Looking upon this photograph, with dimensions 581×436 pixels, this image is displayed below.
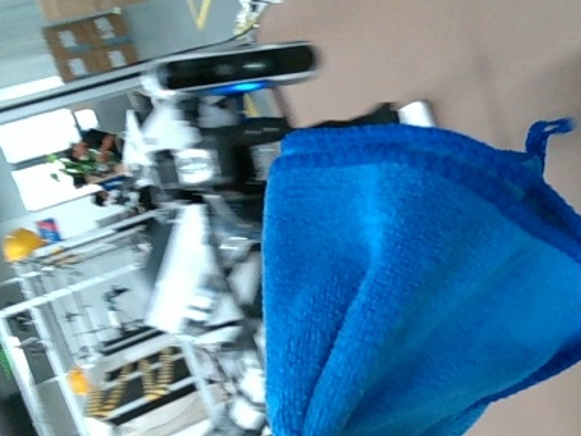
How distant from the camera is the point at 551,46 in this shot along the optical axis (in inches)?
21.46

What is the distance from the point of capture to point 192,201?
1.156 feet

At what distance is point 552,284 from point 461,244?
0.031 m

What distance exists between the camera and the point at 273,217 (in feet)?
0.527

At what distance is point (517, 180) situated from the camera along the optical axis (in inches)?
5.98

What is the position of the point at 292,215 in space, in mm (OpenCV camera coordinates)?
(1, 0, 159)

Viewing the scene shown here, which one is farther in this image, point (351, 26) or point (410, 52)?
point (351, 26)

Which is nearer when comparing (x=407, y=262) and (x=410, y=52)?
(x=407, y=262)

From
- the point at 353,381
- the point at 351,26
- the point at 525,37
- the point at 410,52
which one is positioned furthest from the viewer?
the point at 351,26

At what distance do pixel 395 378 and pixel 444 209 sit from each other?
0.048 metres

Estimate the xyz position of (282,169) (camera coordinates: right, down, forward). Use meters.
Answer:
(-0.002, -0.013, 0.160)

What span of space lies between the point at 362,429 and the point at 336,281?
1.64 inches

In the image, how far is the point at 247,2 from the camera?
3.945ft

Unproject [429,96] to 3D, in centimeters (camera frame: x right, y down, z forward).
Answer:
(17.9, -15.6, 75.7)

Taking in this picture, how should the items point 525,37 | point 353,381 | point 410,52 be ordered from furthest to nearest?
1. point 410,52
2. point 525,37
3. point 353,381

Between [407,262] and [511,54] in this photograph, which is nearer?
[407,262]

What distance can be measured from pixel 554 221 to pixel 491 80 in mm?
527

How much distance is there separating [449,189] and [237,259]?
8.35 inches

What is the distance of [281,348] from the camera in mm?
156

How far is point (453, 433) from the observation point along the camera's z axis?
0.173 metres

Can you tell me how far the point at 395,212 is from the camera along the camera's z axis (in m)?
0.150

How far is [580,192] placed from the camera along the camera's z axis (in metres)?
0.567

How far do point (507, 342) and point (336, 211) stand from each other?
0.204 feet
